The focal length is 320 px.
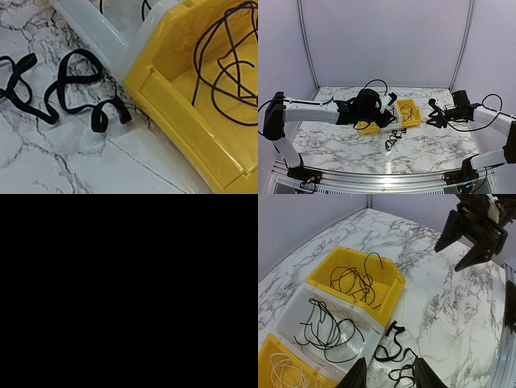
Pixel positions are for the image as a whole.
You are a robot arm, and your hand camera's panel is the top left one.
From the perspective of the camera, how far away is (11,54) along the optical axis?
11.64 inches

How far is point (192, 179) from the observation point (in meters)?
0.23

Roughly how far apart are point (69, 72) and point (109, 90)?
1.60 inches

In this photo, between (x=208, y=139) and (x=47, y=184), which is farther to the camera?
(x=47, y=184)

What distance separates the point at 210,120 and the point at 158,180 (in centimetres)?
6.3

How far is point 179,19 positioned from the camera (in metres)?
0.20

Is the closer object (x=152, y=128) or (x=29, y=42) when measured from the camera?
(x=152, y=128)

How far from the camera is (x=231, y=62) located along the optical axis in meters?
0.27

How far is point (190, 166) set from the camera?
23.4 centimetres

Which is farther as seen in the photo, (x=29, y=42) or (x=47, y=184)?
(x=29, y=42)

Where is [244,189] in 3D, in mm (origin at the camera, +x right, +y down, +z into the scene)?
(70, 56, 182)

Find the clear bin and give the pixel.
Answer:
[92, 25]

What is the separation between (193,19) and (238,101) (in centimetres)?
8.3

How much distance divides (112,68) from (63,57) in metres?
0.07

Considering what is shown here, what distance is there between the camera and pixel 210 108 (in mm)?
252

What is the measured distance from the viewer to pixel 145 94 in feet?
0.73

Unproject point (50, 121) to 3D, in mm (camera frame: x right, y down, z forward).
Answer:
(-63, 19, 255)

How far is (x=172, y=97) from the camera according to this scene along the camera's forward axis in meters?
0.21
